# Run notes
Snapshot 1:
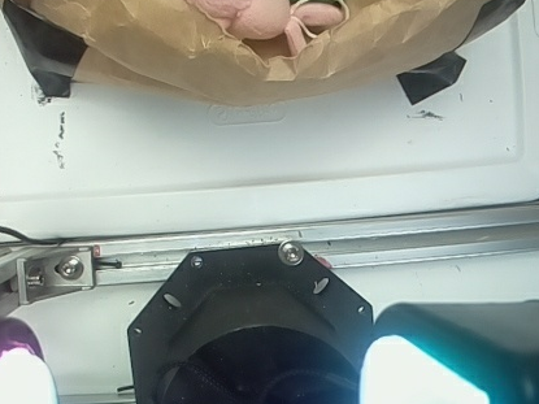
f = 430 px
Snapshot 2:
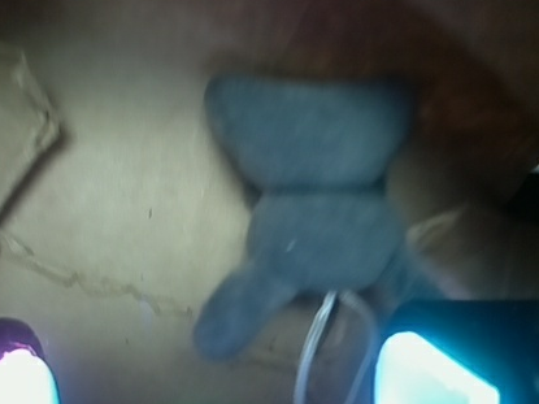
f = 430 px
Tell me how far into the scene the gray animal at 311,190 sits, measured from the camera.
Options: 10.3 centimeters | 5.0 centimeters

10.3 centimeters

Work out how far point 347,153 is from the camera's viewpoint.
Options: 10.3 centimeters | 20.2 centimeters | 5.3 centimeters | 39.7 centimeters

10.3 centimeters

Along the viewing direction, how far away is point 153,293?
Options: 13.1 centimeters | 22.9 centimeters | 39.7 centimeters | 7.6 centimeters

13.1 centimeters

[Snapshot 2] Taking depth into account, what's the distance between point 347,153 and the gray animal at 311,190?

1.2 centimeters

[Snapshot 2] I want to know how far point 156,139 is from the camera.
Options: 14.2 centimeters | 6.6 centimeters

14.2 centimeters

